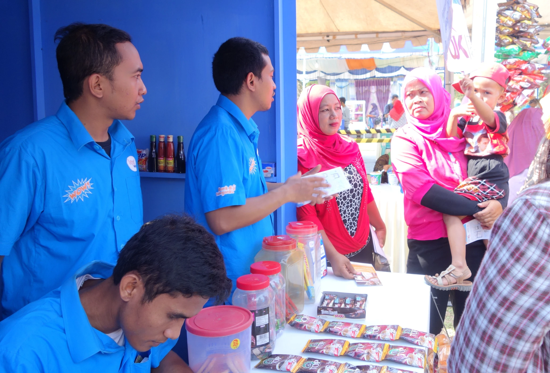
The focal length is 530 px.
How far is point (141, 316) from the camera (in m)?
1.014
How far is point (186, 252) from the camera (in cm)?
102.6
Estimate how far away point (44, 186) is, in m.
1.301
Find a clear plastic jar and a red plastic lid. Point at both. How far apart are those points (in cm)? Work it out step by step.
Clear plastic jar: at (261, 311), depth ≈ 117.7 cm
Red plastic lid: at (219, 321), depth ≈ 110.2 cm
Gap in the image plane ≈ 8.3 cm
Depth gap = 117.7 - 110.2 = 7.5 cm
Straight-line distance = √(gap in the image plane² + depth gap²) = √(8.3² + 7.5²) = 11.2 cm
